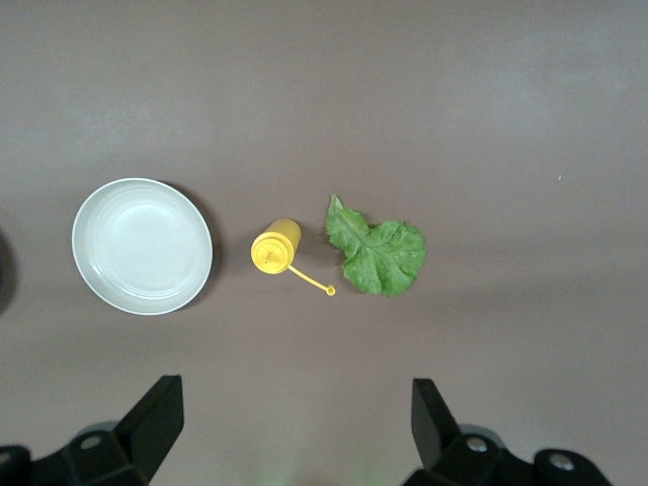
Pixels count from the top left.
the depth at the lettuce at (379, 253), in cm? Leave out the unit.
55.9
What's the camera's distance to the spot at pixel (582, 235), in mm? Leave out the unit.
568
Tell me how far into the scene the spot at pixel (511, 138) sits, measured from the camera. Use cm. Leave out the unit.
54.0
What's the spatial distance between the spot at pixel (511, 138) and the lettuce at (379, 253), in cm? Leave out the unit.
24.3
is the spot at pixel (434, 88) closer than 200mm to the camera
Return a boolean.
false
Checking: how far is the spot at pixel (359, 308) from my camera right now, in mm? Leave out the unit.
593
